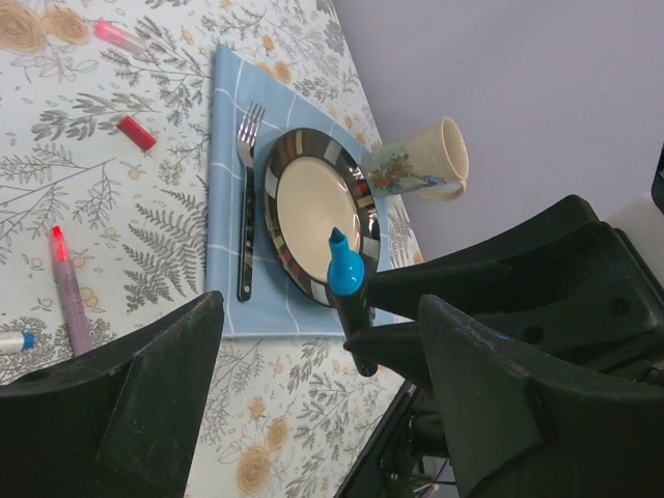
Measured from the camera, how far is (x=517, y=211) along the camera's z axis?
0.685 metres

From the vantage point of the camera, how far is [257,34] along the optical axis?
499 mm

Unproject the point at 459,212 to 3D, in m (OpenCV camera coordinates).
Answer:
(0.245, -0.074, 0.736)

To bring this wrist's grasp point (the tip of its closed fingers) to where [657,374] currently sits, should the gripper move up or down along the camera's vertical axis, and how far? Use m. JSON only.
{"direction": "down", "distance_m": 0.031}

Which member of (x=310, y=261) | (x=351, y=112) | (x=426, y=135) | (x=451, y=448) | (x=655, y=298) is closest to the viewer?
(x=451, y=448)

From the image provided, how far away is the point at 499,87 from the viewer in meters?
0.630

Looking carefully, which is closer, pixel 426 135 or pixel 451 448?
pixel 451 448

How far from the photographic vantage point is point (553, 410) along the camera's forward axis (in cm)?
6.2

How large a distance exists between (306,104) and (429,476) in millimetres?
572

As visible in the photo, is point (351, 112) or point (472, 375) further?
point (351, 112)

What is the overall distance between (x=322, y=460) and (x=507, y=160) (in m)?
0.533

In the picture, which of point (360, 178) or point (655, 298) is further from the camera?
point (360, 178)

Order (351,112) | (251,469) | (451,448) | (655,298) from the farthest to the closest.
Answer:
1. (351,112)
2. (251,469)
3. (655,298)
4. (451,448)

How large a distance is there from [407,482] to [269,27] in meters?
0.644

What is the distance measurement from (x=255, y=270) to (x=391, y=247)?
0.305 metres

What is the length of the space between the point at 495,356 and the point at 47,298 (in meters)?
0.295

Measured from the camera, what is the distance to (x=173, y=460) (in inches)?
3.97

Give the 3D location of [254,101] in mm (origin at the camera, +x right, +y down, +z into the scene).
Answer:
(-78, -171, 457)

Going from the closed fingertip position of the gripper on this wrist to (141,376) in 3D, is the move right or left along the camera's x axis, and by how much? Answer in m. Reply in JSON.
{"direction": "left", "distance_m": 0.036}

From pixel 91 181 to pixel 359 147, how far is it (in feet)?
1.357

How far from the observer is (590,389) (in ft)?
0.202

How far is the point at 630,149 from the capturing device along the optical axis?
575 mm

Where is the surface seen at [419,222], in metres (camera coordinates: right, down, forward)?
(0.184, -0.058, 0.782)

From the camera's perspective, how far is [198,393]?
0.394ft

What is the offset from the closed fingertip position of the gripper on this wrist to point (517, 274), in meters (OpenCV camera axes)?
(0.097, -0.007, 0.050)

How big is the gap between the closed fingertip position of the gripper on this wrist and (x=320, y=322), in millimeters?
335

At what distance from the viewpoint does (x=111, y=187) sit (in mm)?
324
